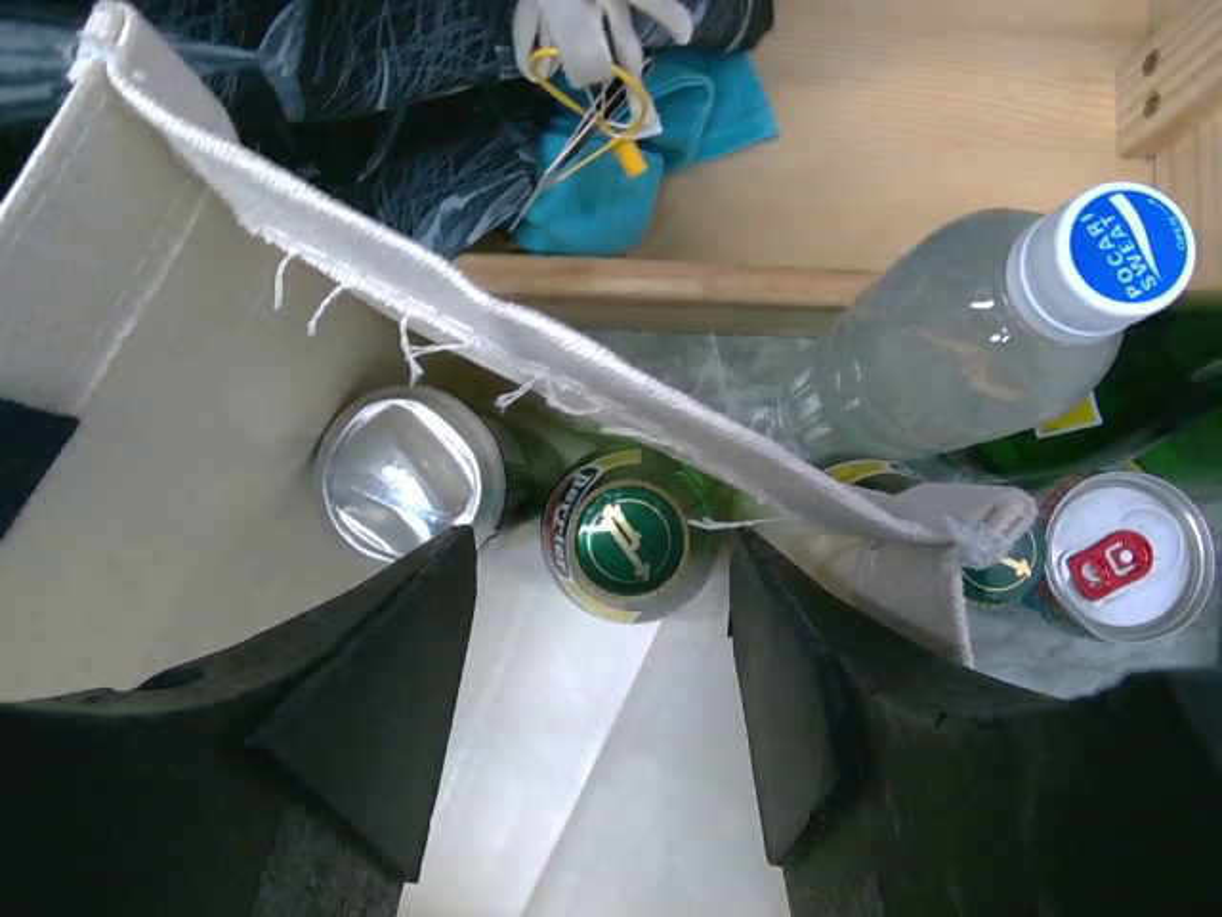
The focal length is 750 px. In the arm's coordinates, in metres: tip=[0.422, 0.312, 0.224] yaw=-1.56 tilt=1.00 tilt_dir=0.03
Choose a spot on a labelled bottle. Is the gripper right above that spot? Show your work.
Labelled bottle: at (990, 329)
Spot straight below the gripper: (605, 547)
Gap right in the picture ~ 0.094 m
Gap up in the picture ~ 0.054 m
Picture right, in the arm's axes = (cos(yaw), sin(yaw)) = (cos(-1.56), sin(-1.56)) = (0.011, -1.000)
Picture up, in the arm's axes = (-sin(yaw), cos(yaw)) = (1.000, 0.011)
Move = gap right * picture right + gap up * picture up = 0.094 * (0.011, -1.000) + 0.054 * (1.000, 0.011) = (0.055, -0.093) m
Goal = tip + move = (0.422, 0.312) + (0.055, -0.093) = (0.477, 0.219) m
Distance to move = sqrt(0.055**2 + (-0.093)**2) = 0.108 m
Lined up (within 0.02 m)? 0.108 >= 0.02, so no
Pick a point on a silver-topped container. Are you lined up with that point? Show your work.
Silver-topped container: at (413, 467)
Spot straight below the gripper: (605, 547)
Gap right in the picture ~ -0.056 m
Gap up in the picture ~ 0.023 m
Picture right, in the arm's axes = (cos(yaw), sin(yaw)) = (cos(-1.56), sin(-1.56)) = (0.011, -1.000)
Picture up, in the arm's axes = (-sin(yaw), cos(yaw)) = (1.000, 0.011)
Move = gap right * picture right + gap up * picture up = -0.056 * (0.011, -1.000) + 0.023 * (1.000, 0.011) = (0.022, 0.056) m
Goal = tip + move = (0.422, 0.312) + (0.022, 0.056) = (0.444, 0.368) m
Distance to move = sqrt(0.022**2 + 0.056**2) = 0.060 m
Lined up (within 0.02 m)? 0.060 >= 0.02, so no
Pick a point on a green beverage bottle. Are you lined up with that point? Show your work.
Green beverage bottle: at (1159, 383)
Spot straight below the gripper: (605, 547)
Gap right in the picture ~ 0.163 m
Gap up in the picture ~ 0.050 m
Picture right, in the arm's axes = (cos(yaw), sin(yaw)) = (cos(-1.56), sin(-1.56)) = (0.011, -1.000)
Picture up, in the arm's axes = (-sin(yaw), cos(yaw)) = (1.000, 0.011)
Move = gap right * picture right + gap up * picture up = 0.163 * (0.011, -1.000) + 0.050 * (1.000, 0.011) = (0.052, -0.162) m
Goal = tip + move = (0.422, 0.312) + (0.052, -0.162) = (0.474, 0.150) m
Distance to move = sqrt(0.052**2 + (-0.162)**2) = 0.170 m
Lined up (within 0.02 m)? 0.170 >= 0.02, so no
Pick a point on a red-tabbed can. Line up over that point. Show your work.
Red-tabbed can: at (1131, 545)
Spot straight below the gripper: (605, 547)
Gap right in the picture ~ 0.153 m
Gap up in the picture ~ 0.001 m
Picture right, in the arm's axes = (cos(yaw), sin(yaw)) = (cos(-1.56), sin(-1.56)) = (0.011, -1.000)
Picture up, in the arm's axes = (-sin(yaw), cos(yaw)) = (1.000, 0.011)
Move = gap right * picture right + gap up * picture up = 0.153 * (0.011, -1.000) + 0.001 * (1.000, 0.011) = (0.003, -0.153) m
Goal = tip + move = (0.422, 0.312) + (0.003, -0.153) = (0.425, 0.159) m
Distance to move = sqrt(0.003**2 + (-0.153)**2) = 0.153 m
Lined up before moving (within 0.02 m)? 0.153 >= 0.02, so no
